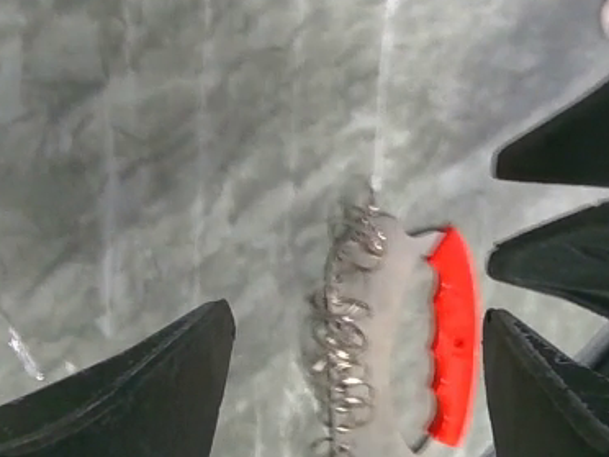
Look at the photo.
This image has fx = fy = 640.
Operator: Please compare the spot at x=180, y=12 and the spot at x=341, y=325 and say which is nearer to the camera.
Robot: The spot at x=180, y=12
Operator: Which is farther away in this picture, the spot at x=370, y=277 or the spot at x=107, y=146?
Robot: The spot at x=370, y=277
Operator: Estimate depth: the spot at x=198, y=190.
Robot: 0.208 m
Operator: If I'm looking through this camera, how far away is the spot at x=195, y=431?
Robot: 0.124 m
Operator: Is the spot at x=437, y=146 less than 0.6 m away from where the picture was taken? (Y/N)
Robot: Y
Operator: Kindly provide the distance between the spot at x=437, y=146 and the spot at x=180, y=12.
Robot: 0.124 m
